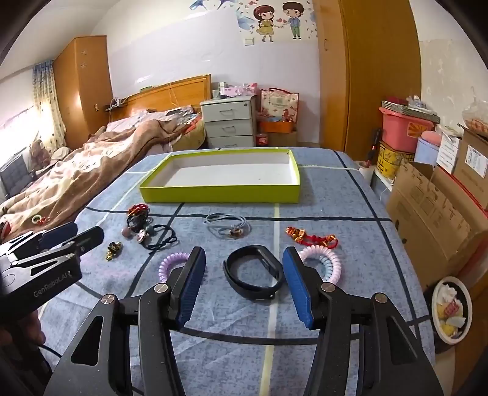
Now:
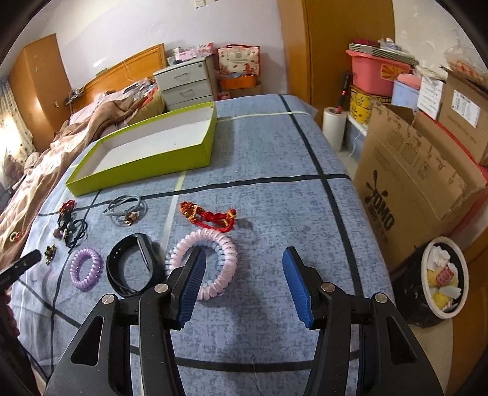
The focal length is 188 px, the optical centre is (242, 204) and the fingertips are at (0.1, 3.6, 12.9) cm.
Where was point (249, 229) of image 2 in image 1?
[339, 249]
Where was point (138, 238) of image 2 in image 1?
[260, 249]
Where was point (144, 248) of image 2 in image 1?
[269, 257]
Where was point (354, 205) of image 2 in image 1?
[397, 239]
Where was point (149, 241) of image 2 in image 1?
[270, 252]
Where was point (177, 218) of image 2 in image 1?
[283, 238]
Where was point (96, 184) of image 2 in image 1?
[179, 196]
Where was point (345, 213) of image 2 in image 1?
[393, 243]
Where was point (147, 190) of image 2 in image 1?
[245, 213]
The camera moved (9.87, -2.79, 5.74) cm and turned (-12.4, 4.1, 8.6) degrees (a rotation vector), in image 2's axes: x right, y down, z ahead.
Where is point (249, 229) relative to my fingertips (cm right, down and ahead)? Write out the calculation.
Same point in image 1: (339, 249)
Lens distortion: too large to triangulate
Depth by eye: about 15.3 cm
Right of the camera = (x - centre x) * depth / focal length = (249 - 242) * 15.3 / 188 = 0.6 cm
Down from the camera = (y - centre y) * depth / focal length = (229 - 204) * 15.3 / 188 = 2.0 cm
Offset = (right, down, depth) - fingertips = (0.6, 2.0, 15.3) - (0.1, 3.6, 12.9) = (0.5, -1.6, 2.4) cm
Is that point where the fingertips would close? no
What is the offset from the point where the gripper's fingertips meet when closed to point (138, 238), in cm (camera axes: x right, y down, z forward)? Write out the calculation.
Same point in image 1: (260, 249)
Lens distortion: too large to triangulate
Depth by eye: about 14.5 cm
Right of the camera: about -9.1 cm
Down from the camera: about 3.0 cm
Offset = (right, down, depth) - fingertips = (-9.1, 3.0, 14.5) - (0.1, 3.6, 12.9) = (-9.2, -0.6, 1.6) cm
Is that point where the fingertips would close? no
